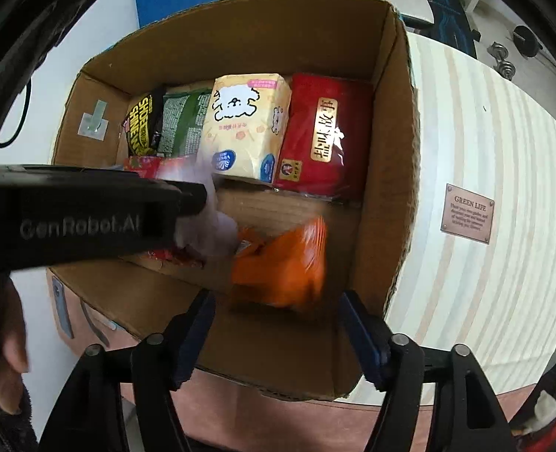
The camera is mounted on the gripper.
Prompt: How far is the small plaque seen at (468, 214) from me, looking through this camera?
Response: Roughly 17.0 centimeters.

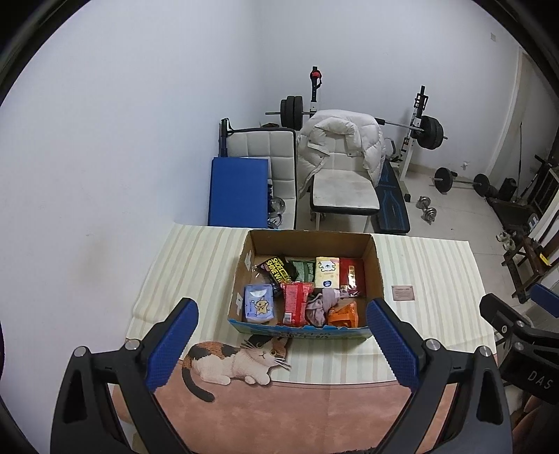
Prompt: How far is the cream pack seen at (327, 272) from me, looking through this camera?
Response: Roughly 52.5 centimeters.

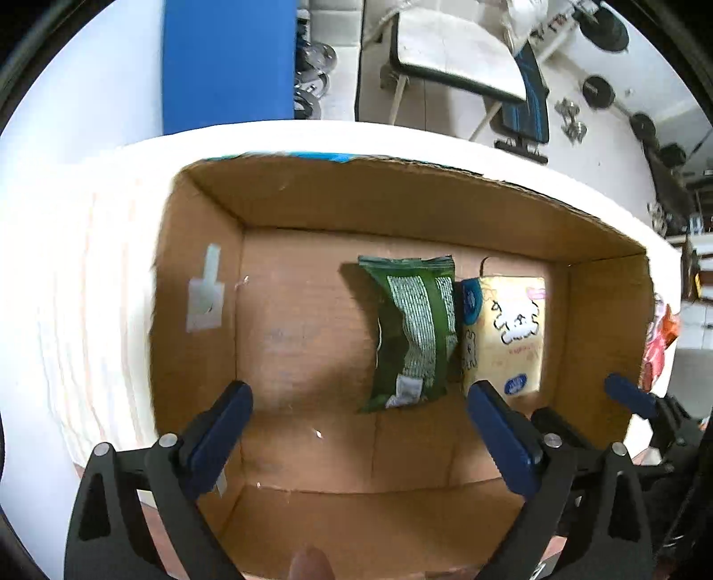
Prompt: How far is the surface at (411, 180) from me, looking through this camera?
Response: Roughly 12.1 centimeters.

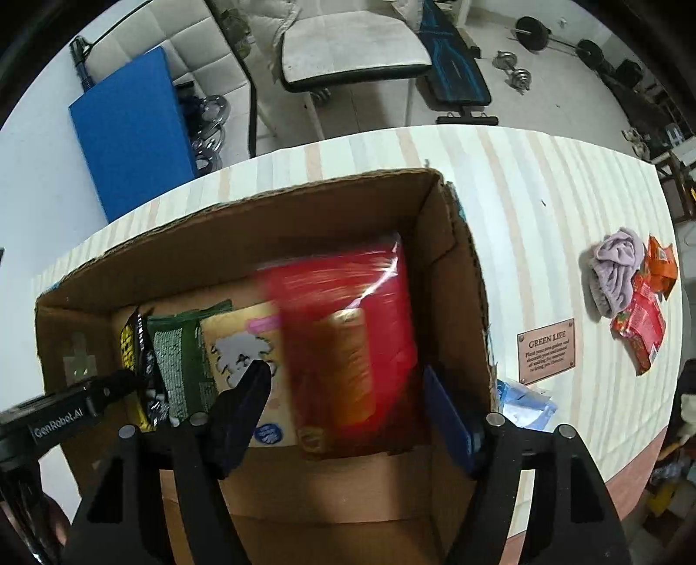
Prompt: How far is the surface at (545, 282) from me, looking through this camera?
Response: Roughly 18.5 centimeters.

